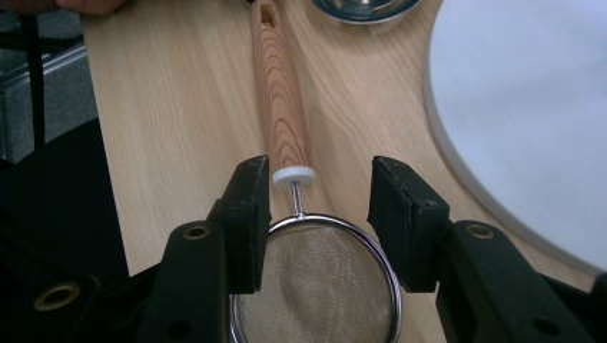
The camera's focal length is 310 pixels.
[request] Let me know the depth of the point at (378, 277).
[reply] 5.7 in
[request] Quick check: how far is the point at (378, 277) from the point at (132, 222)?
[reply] 5.4 in
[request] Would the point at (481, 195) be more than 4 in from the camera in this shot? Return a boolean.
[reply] true
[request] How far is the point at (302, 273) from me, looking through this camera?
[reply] 6.0 in
